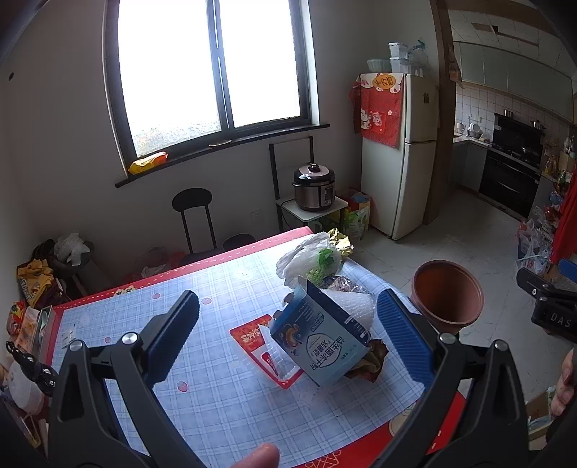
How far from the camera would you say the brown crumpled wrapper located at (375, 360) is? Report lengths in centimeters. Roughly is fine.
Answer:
~34cm
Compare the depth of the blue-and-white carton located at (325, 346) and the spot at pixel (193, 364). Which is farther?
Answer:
The spot at pixel (193, 364)
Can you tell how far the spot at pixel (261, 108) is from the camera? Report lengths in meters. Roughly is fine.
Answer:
~1.46m
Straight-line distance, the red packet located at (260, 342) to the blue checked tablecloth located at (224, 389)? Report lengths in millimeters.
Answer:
~146mm
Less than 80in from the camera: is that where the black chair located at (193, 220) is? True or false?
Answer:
True
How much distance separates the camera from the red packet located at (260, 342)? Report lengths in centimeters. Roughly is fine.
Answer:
~36cm
